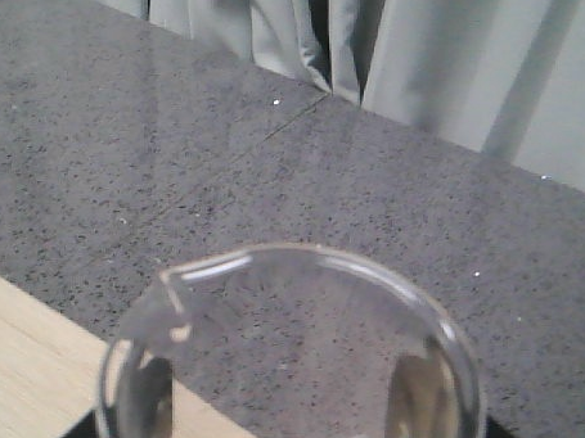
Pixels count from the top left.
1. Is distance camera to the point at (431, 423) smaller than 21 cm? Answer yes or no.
Yes
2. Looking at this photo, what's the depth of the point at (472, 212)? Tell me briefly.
42.8 cm.
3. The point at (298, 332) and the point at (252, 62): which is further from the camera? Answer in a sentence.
That's the point at (252, 62).
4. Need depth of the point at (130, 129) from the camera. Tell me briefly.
44.6 cm from the camera.
